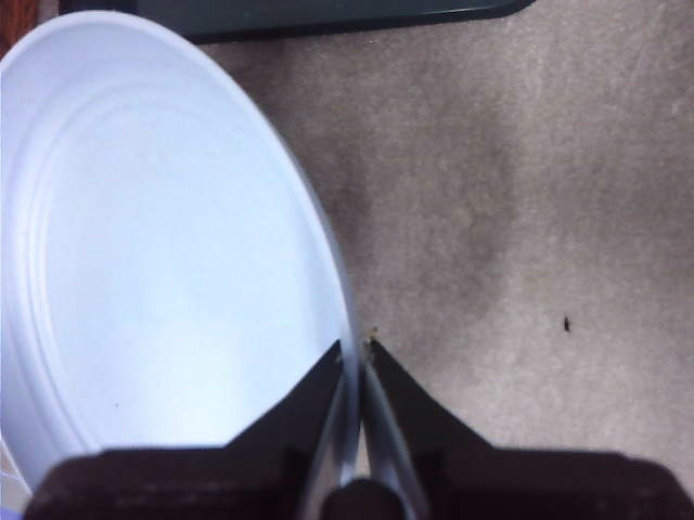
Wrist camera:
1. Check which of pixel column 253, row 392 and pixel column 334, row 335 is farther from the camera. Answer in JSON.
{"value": "pixel column 253, row 392"}
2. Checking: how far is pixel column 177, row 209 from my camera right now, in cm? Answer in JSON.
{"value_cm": 17.7}
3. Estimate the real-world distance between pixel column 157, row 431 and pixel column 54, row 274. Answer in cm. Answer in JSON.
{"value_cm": 8.0}
